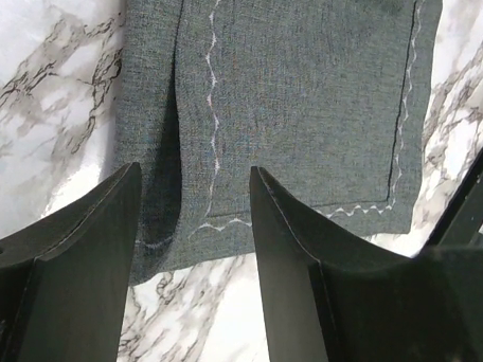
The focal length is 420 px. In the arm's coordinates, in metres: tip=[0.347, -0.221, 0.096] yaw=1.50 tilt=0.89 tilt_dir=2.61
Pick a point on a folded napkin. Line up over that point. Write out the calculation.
Folded napkin: at (303, 44)
Going straight down, the gripper lands at: (135, 149)
Offset right in the image ≈ 0.112 m
Offset up in the image ≈ 0.055 m
Image right, in the arm's axes = (cos(yaw), sin(yaw)) = (cos(1.50), sin(1.50)) = (0.071, 0.997)
Image up, in the arm's axes = (-sin(yaw), cos(yaw)) = (-0.997, 0.071)
Move = offset right * image right + offset up * image up = 0.112 * (0.071, 0.997) + 0.055 * (-0.997, 0.071) = (-0.047, 0.116) m
Goal = tip + move = (0.347, -0.221) + (-0.047, 0.116) = (0.300, -0.105) m
Length of the move = sqrt((-0.047)^2 + 0.116^2) = 0.125 m
Lined up before the move (within 0.02 m)? 0.125 >= 0.02, so no
